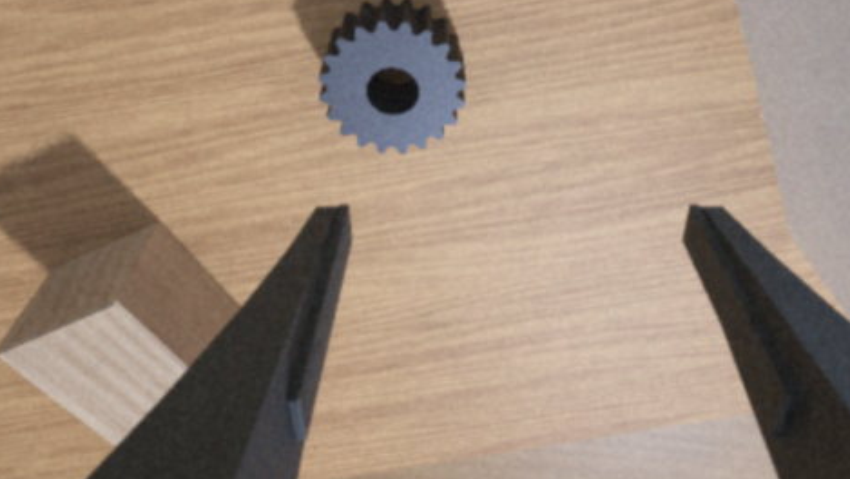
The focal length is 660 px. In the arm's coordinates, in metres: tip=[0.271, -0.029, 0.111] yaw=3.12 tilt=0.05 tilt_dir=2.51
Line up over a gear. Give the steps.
Gear: pixel (386, 100)
Going straight down, the gripper lands at: (483, 32)
Error right in the picture ≈ -0.029 m
Error up in the picture ≈ -0.016 m
Picture right, in the arm's axes = (cos(yaw), sin(yaw)) = (cos(3.12), sin(3.12)) = (-1.000, 0.022)
Picture up, in the arm's axes = (-sin(yaw), cos(yaw)) = (-0.022, -1.000)
Move = error right · picture right + error up · picture up = -0.029 · (-1.000, 0.022) + (-0.016) · (-0.022, -1.000) = (0.029, 0.015) m
Target = tip + move = (0.271, -0.029) + (0.029, 0.015) = (0.300, -0.014) m
Length of the move = √(0.029² + 0.015²) = 0.033 m
Lined up before moving (within 0.02 m)? 0.033 ≥ 0.02, so no
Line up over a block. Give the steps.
Block: pixel (116, 329)
Going straight down, the gripper lands at: (483, 32)
Error right in the picture ≈ -0.108 m
Error up in the picture ≈ -0.075 m
Picture right, in the arm's axes = (cos(yaw), sin(yaw)) = (cos(3.12), sin(3.12)) = (-1.000, 0.022)
Picture up, in the arm's axes = (-sin(yaw), cos(yaw)) = (-0.022, -1.000)
Move = error right · picture right + error up · picture up = -0.108 · (-1.000, 0.022) + (-0.075) · (-0.022, -1.000) = (0.110, 0.073) m
Target = tip + move = (0.271, -0.029) + (0.110, 0.073) = (0.381, 0.044) m
Length of the move = √(0.110² + 0.073²) = 0.132 m
Lined up before moving (within 0.02 m)? 0.132 ≥ 0.02, so no
